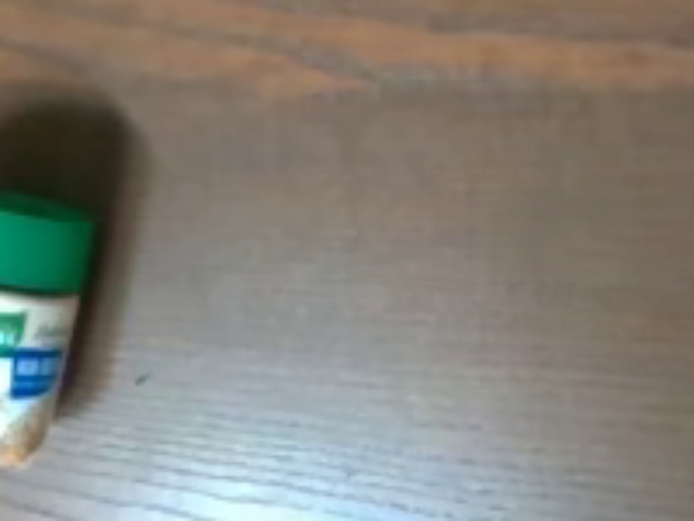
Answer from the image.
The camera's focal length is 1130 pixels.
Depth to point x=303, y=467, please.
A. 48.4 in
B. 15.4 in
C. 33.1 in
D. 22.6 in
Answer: B
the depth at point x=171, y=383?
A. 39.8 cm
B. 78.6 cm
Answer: A
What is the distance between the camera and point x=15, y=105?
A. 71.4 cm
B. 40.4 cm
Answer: B
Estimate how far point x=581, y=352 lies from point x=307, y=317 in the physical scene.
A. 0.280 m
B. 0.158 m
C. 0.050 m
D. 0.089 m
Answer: D
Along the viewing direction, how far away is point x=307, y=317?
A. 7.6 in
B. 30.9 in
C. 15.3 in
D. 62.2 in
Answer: C
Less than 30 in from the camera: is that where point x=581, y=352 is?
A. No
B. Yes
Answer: B
